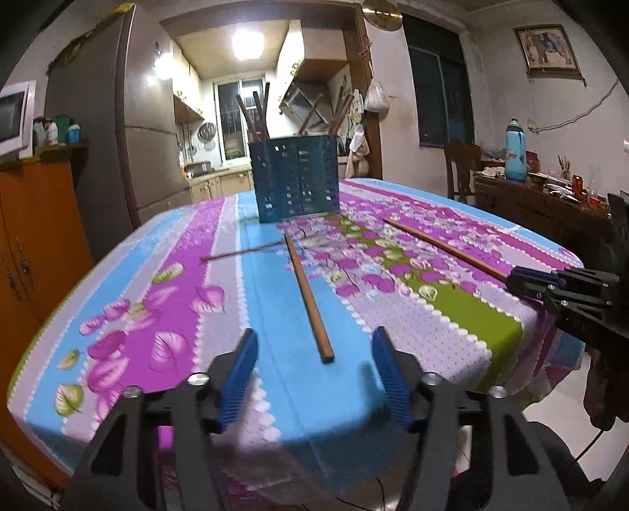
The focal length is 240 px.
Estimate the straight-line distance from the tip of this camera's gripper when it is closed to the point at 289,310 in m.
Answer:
0.06

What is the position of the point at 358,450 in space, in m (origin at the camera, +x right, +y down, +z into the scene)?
(0.022, 0.090, 0.093)

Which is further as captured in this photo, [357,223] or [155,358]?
[357,223]

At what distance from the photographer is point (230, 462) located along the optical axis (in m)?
0.08

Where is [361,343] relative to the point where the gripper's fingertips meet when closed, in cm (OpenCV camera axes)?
(3.0, 1.3, 1.5)

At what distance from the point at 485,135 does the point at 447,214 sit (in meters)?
2.29

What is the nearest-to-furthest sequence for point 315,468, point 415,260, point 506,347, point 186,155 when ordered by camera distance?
point 315,468 < point 506,347 < point 415,260 < point 186,155

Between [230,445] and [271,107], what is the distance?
3971 millimetres

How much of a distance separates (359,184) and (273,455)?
0.74 metres

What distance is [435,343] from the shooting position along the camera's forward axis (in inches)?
5.32

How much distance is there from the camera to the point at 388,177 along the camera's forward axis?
63.07 inches

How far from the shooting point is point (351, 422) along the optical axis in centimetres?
9.8

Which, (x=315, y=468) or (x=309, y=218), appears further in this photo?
(x=309, y=218)

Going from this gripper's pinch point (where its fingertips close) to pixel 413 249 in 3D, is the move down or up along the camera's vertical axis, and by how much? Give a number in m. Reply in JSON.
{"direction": "up", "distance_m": 0.056}

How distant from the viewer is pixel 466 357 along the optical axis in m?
0.12

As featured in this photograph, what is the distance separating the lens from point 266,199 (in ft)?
1.27

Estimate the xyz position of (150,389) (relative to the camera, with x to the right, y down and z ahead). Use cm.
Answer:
(-10.3, 7.7, 11.3)

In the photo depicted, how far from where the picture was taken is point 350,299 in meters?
0.19

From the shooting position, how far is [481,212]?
0.39 meters

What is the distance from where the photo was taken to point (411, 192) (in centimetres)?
57.4

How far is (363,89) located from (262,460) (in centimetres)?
190.4

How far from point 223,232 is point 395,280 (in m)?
0.29

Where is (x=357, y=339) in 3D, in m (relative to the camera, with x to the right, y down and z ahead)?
(0.028, 0.046, 0.149)

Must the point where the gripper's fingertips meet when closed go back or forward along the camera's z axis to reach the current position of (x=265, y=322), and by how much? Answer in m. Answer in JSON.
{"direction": "forward", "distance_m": 0.041}

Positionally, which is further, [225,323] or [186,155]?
[186,155]

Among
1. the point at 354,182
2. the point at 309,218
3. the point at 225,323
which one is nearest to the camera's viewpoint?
the point at 225,323

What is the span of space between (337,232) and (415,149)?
5.547 ft
